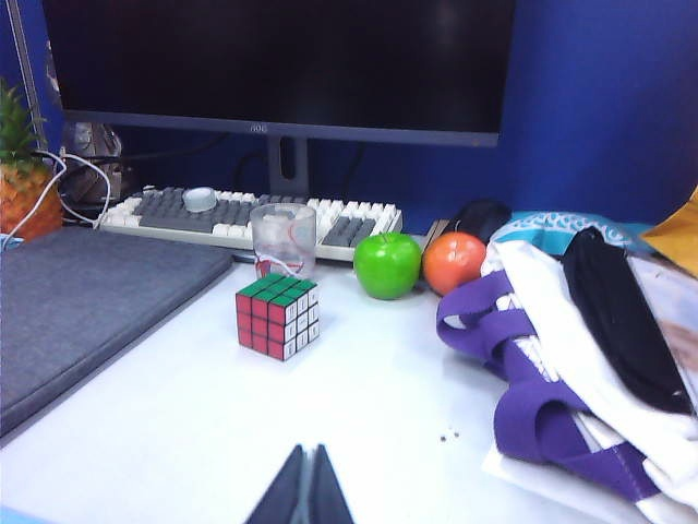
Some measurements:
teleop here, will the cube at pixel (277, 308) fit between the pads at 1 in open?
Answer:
no
